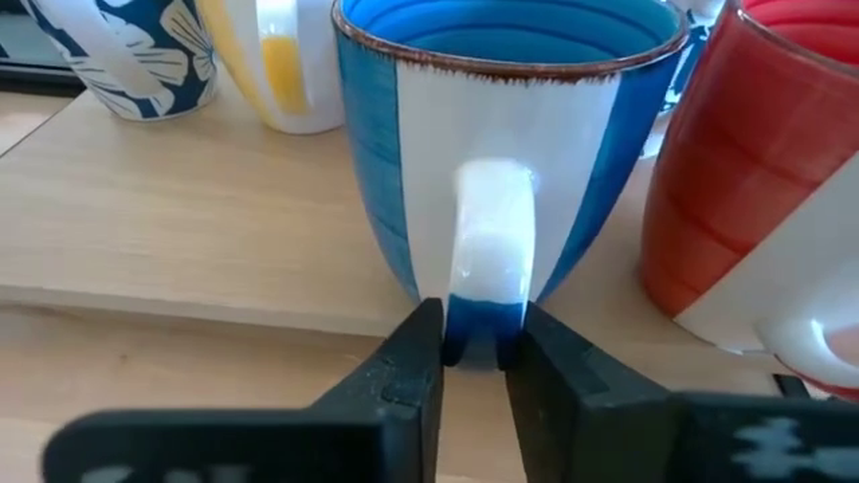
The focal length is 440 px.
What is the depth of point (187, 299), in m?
0.173
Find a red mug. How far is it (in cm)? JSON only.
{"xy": [749, 239], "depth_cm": 11.9}
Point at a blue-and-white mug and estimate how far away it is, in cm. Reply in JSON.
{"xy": [132, 44], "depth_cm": 21.2}
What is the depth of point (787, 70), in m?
0.097
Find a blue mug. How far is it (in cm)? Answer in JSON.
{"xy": [505, 89], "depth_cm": 8.3}
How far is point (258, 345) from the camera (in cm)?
20.8
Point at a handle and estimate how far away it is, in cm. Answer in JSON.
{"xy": [497, 232], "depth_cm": 8.4}
